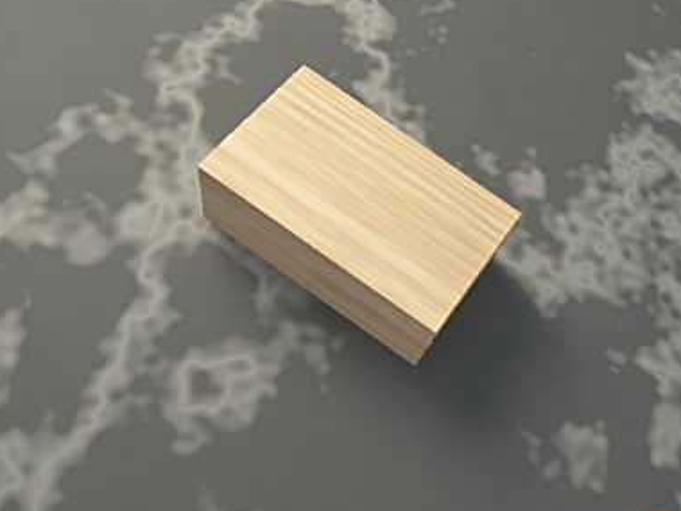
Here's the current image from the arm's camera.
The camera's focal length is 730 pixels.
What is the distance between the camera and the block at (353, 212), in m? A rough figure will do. About 0.23 m.
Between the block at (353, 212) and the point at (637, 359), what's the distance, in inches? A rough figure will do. About 4 in, straight-line.
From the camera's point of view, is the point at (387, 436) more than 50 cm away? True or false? false
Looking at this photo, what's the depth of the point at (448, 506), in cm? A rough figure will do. 22 cm or so.
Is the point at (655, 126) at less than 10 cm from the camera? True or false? false
